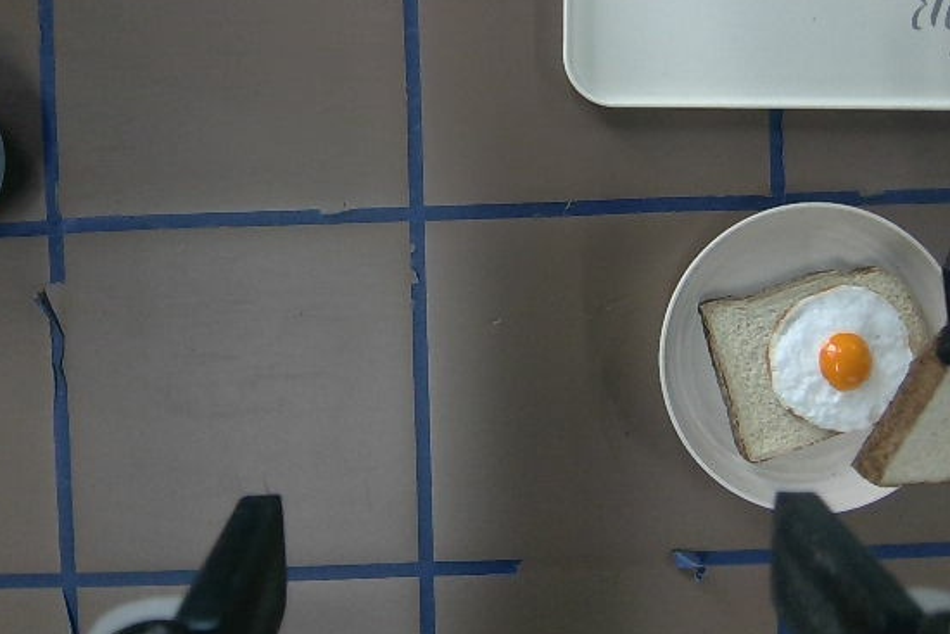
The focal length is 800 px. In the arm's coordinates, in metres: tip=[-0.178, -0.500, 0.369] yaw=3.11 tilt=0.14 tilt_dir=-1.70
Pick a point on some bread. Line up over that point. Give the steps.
Bread: pixel (740, 323)
Where the gripper would land: (475, 329)
Gap right in the image ≈ 0.168 m
Gap up in the image ≈ 0.002 m
Image right, in the arm's axes = (cos(yaw), sin(yaw)) = (cos(3.11), sin(3.11)) = (-1.000, 0.032)
Image up, in the arm's axes = (-sin(yaw), cos(yaw)) = (-0.032, -1.000)
Move = gap right × image right + gap up × image up = 0.168 × (-1.000, 0.032) + 0.002 × (-0.032, -1.000) = (-0.168, 0.003) m
Target = tip + move = (-0.178, -0.500) + (-0.168, 0.003) = (-0.346, -0.497) m
Distance to move = √((-0.168)² + 0.003²) = 0.168 m
Already lined up (within 0.02 m)? 0.168 ≥ 0.02, so no
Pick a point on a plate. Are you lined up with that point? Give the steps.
Plate: pixel (793, 240)
Where the gripper would land: (475, 329)
Gap right in the image ≈ 0.207 m
Gap up in the image ≈ 0.055 m
Image right, in the arm's axes = (cos(yaw), sin(yaw)) = (cos(3.11), sin(3.11)) = (-1.000, 0.032)
Image up, in the arm's axes = (-sin(yaw), cos(yaw)) = (-0.032, -1.000)
Move = gap right × image right + gap up × image up = 0.207 × (-1.000, 0.032) + 0.055 × (-0.032, -1.000) = (-0.209, -0.048) m
Target = tip + move = (-0.178, -0.500) + (-0.209, -0.048) = (-0.387, -0.548) m
Distance to move = √((-0.209)² + (-0.048)²) = 0.214 m
Lined up (within 0.02 m)? 0.214 ≥ 0.02, so no
